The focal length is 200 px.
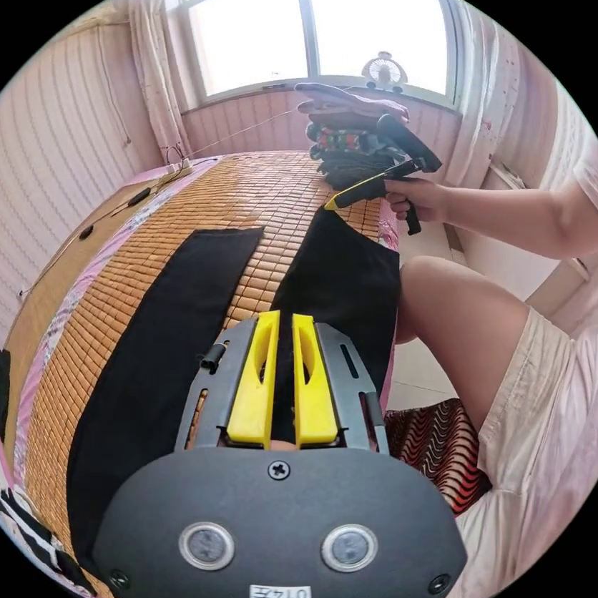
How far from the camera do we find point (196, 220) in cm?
55.6

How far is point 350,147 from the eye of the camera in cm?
50.2

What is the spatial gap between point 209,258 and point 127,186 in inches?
59.15

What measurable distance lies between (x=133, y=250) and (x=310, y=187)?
0.61 meters

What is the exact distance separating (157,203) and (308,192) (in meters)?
0.68

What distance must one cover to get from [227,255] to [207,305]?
139mm

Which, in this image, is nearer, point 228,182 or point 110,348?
point 110,348

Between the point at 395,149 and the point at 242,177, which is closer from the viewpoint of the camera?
the point at 395,149

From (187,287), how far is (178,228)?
0.942 feet

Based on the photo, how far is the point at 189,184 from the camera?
76.4 cm

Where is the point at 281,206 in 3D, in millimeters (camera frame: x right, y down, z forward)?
(-48, -267, 548)

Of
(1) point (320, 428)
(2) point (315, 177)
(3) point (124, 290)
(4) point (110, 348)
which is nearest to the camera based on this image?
(1) point (320, 428)

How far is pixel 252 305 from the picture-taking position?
35.7 centimetres

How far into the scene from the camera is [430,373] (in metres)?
0.77

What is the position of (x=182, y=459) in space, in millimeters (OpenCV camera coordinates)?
(-33, 46, 40)

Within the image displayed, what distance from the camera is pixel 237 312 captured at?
350mm

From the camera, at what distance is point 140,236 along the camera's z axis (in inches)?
21.78

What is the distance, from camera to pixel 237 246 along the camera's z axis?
0.45 metres

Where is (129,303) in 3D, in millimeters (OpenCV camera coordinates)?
(-401, 5, 374)

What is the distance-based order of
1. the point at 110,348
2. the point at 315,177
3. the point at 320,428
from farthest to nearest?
the point at 315,177
the point at 110,348
the point at 320,428

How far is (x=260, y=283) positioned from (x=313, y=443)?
0.34m

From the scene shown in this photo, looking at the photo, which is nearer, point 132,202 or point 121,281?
point 121,281

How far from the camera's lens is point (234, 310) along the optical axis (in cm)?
35.3
